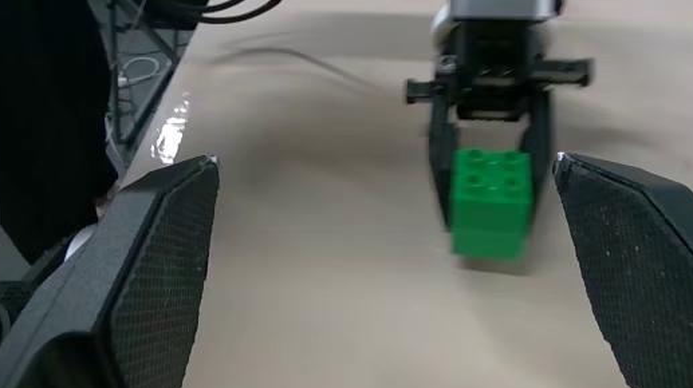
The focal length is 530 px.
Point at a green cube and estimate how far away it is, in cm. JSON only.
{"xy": [491, 190], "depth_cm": 22.6}
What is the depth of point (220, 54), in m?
0.410
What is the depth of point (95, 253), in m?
0.065
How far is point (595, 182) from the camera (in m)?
0.086
